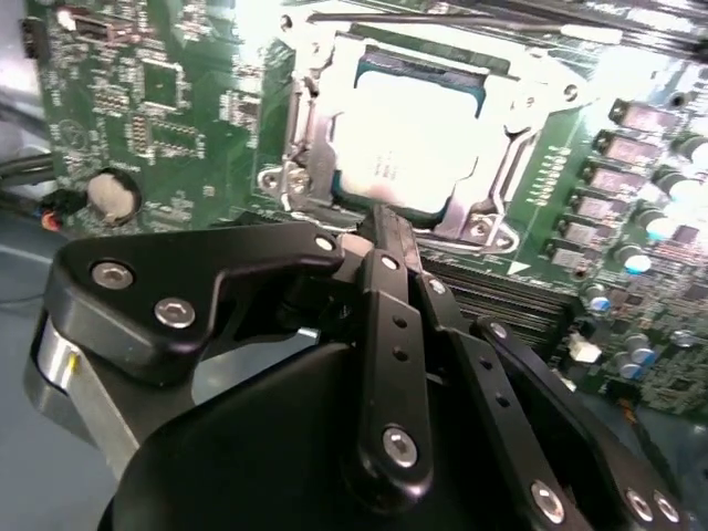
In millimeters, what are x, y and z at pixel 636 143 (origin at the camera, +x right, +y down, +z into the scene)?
(89, -38, 136)

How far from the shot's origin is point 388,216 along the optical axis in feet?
0.497

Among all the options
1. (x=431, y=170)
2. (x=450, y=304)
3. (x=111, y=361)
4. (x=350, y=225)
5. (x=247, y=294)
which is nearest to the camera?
(x=111, y=361)

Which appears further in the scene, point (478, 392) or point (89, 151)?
point (89, 151)

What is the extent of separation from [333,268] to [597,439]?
0.222 ft

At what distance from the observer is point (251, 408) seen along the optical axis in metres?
0.066

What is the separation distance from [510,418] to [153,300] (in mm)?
65

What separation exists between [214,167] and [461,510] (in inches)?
5.90

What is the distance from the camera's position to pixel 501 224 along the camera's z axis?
16.4 centimetres

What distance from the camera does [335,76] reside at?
142 millimetres

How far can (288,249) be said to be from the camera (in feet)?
0.333

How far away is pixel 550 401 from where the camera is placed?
0.098m

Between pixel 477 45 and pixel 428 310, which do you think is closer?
pixel 428 310

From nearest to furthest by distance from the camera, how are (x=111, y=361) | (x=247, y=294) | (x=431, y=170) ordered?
(x=111, y=361)
(x=247, y=294)
(x=431, y=170)

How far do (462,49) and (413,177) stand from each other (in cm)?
4.3

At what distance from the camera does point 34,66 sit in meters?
0.165

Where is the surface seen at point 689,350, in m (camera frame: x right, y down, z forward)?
(0.139, 0.036, 0.178)

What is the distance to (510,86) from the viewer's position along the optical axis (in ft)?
0.446

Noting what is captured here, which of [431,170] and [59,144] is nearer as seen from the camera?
[431,170]

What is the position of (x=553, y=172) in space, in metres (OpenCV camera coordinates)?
(0.070, -0.032, 0.152)

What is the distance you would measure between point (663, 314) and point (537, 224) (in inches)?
2.59

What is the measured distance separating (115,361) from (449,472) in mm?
56

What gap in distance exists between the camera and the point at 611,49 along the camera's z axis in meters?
0.130
